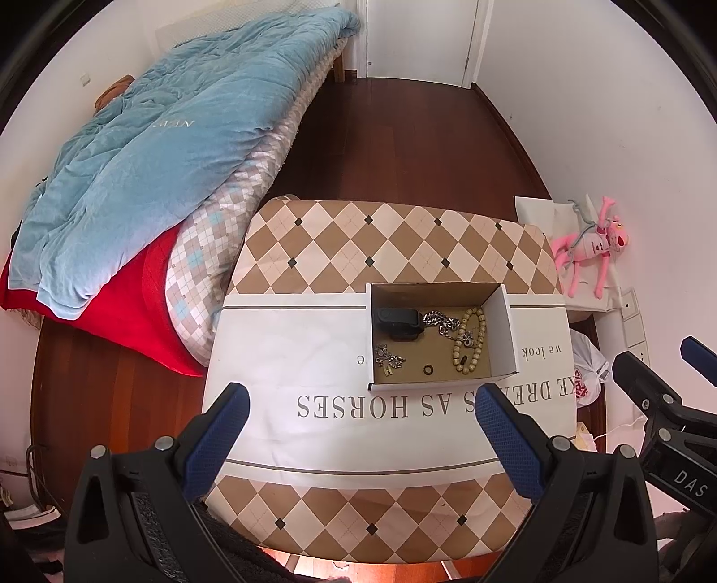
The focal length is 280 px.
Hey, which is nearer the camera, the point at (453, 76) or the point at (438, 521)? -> point at (438, 521)
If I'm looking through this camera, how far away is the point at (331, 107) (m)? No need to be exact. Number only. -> 1.42
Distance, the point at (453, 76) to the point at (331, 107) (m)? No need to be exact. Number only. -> 1.12
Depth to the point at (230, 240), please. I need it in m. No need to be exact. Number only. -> 0.46
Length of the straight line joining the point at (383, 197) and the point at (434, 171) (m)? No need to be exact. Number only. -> 0.32
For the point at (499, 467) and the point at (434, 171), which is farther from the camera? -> point at (434, 171)
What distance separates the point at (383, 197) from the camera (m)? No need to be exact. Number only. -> 1.08
